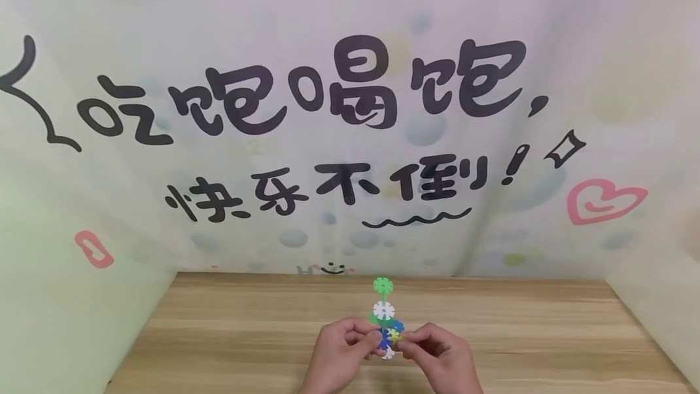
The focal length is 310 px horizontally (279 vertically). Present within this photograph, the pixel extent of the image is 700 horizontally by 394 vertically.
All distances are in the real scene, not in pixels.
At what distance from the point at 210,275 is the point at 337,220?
373 mm

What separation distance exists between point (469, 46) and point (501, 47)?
0.040 metres

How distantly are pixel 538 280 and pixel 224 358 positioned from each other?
69.4 centimetres

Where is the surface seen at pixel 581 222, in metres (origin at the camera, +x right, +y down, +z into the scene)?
(0.451, 0.055, 0.620)

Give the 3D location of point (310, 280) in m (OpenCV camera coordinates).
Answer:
(-0.093, 0.219, 0.729)

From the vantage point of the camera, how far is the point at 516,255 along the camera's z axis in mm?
697

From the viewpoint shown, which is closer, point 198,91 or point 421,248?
point 198,91

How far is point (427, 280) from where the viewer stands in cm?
73.2

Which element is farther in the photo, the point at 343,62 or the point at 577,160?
the point at 577,160

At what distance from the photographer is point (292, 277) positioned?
28.92 inches

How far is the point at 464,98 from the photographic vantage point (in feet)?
1.406

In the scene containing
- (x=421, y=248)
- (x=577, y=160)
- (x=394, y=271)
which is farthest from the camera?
(x=394, y=271)

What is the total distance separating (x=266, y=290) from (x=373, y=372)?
30.3cm

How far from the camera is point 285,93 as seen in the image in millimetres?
435

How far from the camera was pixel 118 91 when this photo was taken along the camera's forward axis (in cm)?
41.3

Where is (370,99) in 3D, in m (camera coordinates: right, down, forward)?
(0.028, -0.149, 0.438)

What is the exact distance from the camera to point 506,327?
0.632 metres

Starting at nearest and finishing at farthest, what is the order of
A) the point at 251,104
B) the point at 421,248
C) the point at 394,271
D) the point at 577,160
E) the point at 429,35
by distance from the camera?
the point at 429,35 → the point at 251,104 → the point at 577,160 → the point at 421,248 → the point at 394,271

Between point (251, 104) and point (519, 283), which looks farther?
point (519, 283)

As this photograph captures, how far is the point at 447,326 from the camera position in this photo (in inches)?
25.10

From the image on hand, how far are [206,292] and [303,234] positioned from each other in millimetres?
282

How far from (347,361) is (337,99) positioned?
1.272 ft

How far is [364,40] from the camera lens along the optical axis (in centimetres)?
39.0
